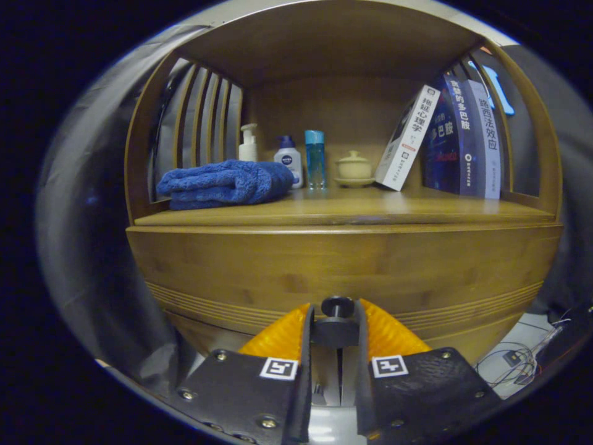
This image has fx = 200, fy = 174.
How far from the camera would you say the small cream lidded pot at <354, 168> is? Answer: 35.9 cm
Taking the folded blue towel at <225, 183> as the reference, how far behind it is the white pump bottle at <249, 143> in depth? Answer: 20.5 cm
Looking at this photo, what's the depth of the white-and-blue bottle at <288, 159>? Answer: 42.4 cm
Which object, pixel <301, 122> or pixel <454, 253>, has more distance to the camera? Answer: Pixel <301, 122>
